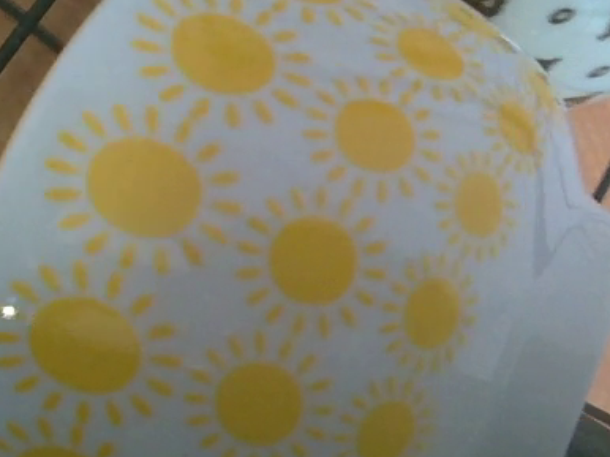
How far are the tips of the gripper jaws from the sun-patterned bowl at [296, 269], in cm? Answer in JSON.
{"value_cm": 3.9}
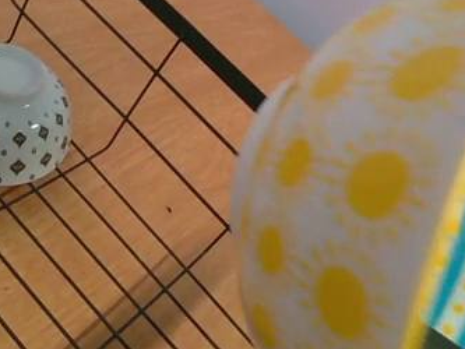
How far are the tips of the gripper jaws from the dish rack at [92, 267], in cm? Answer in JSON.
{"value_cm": 31.0}
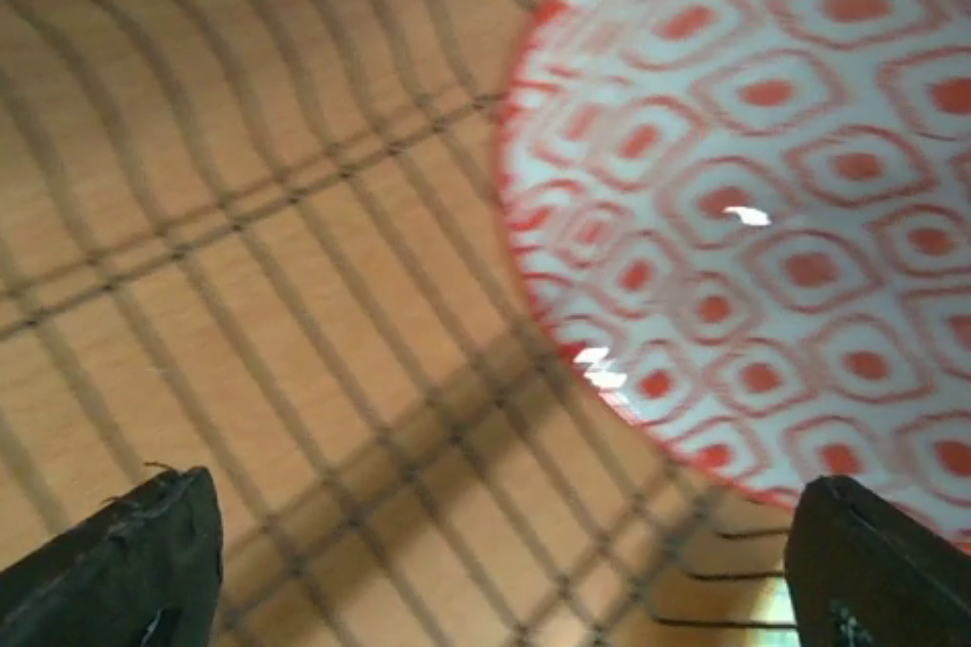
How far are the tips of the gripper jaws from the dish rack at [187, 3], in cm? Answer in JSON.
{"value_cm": 32.0}
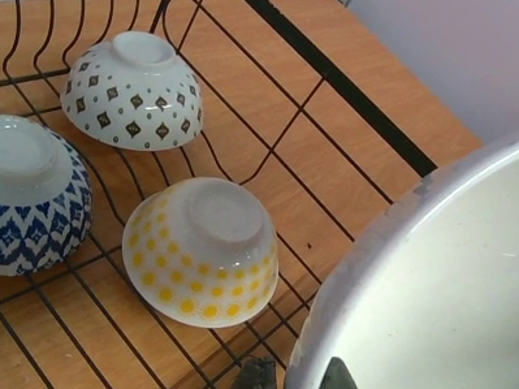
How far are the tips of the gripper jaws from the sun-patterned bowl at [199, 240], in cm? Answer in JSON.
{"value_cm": 24.4}
